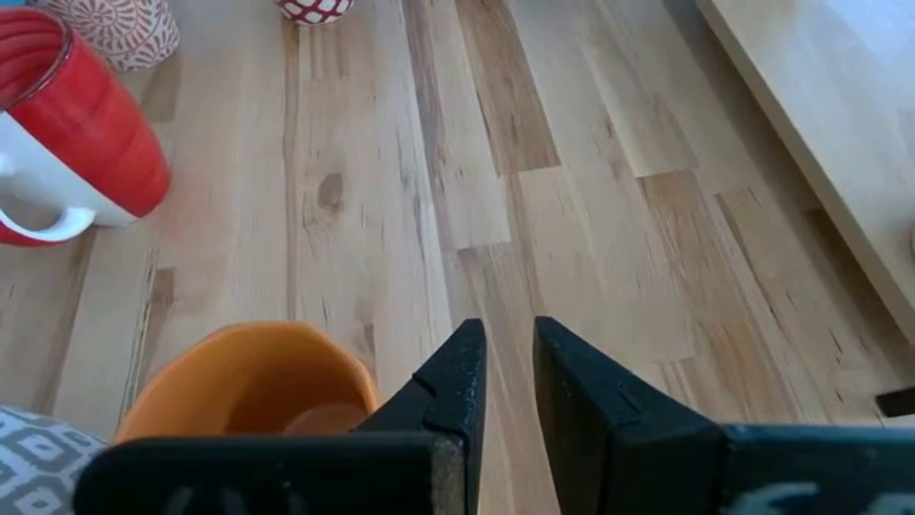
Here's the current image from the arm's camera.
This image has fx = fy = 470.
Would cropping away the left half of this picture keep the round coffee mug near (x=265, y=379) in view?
No.
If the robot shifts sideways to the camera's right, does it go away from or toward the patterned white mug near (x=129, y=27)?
Away from.
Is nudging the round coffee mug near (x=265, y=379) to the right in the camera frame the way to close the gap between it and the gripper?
Yes.
